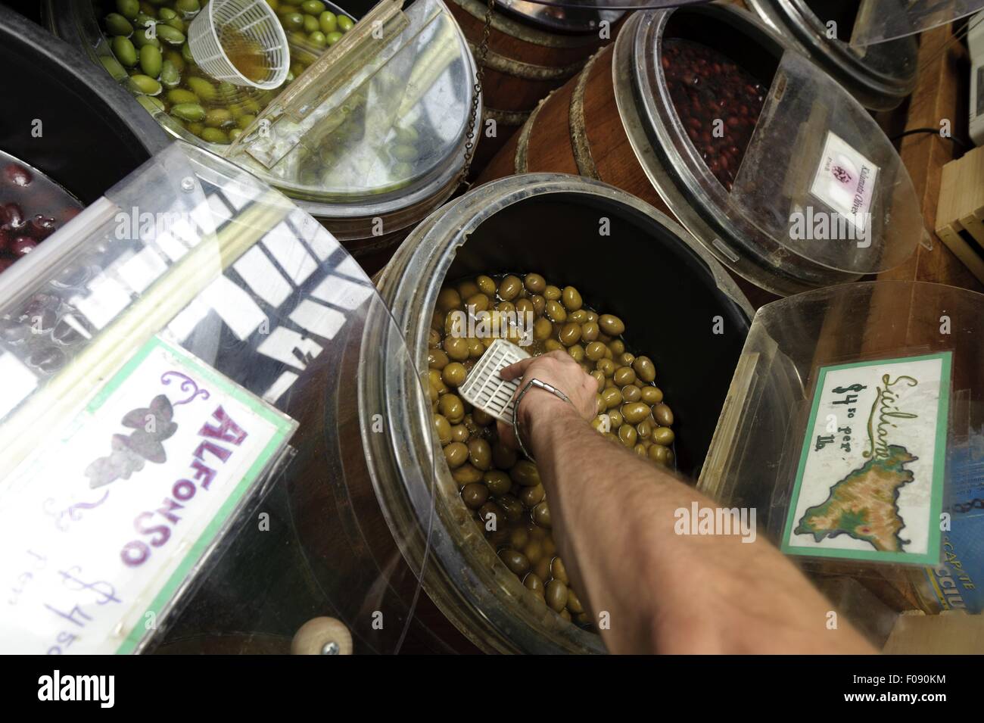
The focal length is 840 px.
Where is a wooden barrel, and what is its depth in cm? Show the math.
Position in the image: (586, 143)
Opposite edges: (537, 107), (776, 296)
Span in the image = sqrt((776 - 537)^2 + (296 - 107)^2) = 305 px
Real span: about 36.9 cm
Depth = focal length * real span / span in the image = 840 * 36.9 / 305 = 101.6 cm
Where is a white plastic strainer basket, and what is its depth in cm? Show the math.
Position in the image: (492, 383)
Opposite edges: (485, 411), (504, 339)
Span in the image = sqrt((504 - 485)^2 + (411 - 339)^2) = 74 px
Real span: about 7.6 cm
Depth = focal length * real span / span in the image = 840 * 7.6 / 74 = 86.3 cm
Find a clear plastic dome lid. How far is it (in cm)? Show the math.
Position in the image: (773, 148)
Opposite edges: (643, 19), (892, 266)
Span in the image = sqrt((892 - 643)^2 + (266 - 19)^2) = 351 px
Real span: about 44.1 cm
Depth = focal length * real span / span in the image = 840 * 44.1 / 351 = 105.5 cm
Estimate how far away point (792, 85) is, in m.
1.119
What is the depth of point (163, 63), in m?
0.934
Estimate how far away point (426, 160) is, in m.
0.979
